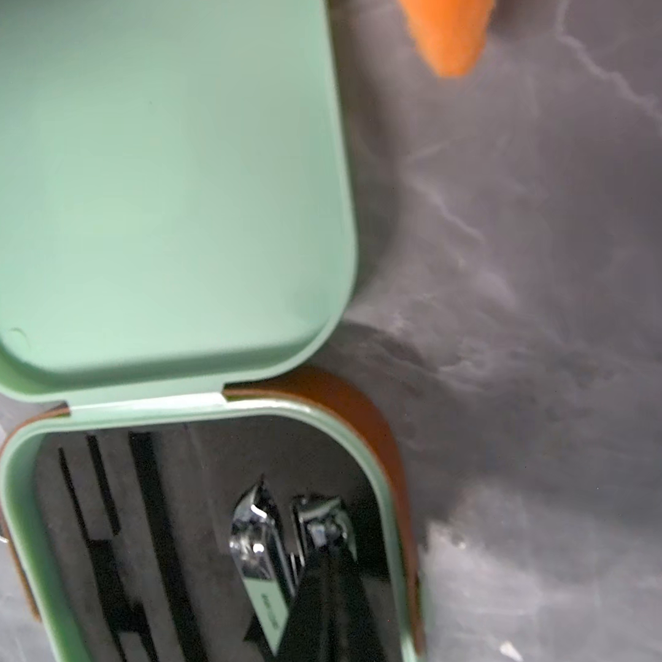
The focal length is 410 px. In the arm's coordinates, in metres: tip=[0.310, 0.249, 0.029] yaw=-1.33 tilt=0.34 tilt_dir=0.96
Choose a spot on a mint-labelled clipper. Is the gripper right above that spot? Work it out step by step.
Mint-labelled clipper: pixel (259, 552)
Where the gripper would land: (315, 559)
Gap right in the image ≈ -0.015 m
Gap up in the image ≈ -0.001 m
Image right, in the arm's axes = (cos(yaw), sin(yaw)) = (cos(-1.33), sin(-1.33)) = (0.238, -0.971)
Image up, in the arm's axes = (-sin(yaw), cos(yaw)) = (0.971, 0.238)
Move = gap right × image right + gap up × image up = -0.015 × (0.238, -0.971) + (-0.001) × (0.971, 0.238) = (-0.005, 0.014) m
Goal = tip + move = (0.310, 0.249) + (-0.005, 0.014) = (0.305, 0.263) m
Distance to move = √((-0.005)² + 0.014²) = 0.015 m
Lined up (within 0.02 m)? 0.015 < 0.02, so yes
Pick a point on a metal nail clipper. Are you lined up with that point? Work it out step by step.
Metal nail clipper: pixel (318, 520)
Where the gripper would land: (315, 559)
Gap right in the image ≈ 0.000 m
Gap up in the image ≈ 0.009 m
Image right, in the arm's axes = (cos(yaw), sin(yaw)) = (cos(-1.33), sin(-1.33)) = (0.238, -0.971)
Image up, in the arm's axes = (-sin(yaw), cos(yaw)) = (0.971, 0.238)
Move = gap right × image right + gap up × image up = 0.000 × (0.238, -0.971) + 0.009 × (0.971, 0.238) = (0.009, 0.002) m
Goal = tip + move = (0.310, 0.249) + (0.009, 0.002) = (0.319, 0.251) m
Distance to move = √(0.009² + 0.002²) = 0.009 m
Lined up (within 0.02 m)? 0.009 < 0.02, so yes
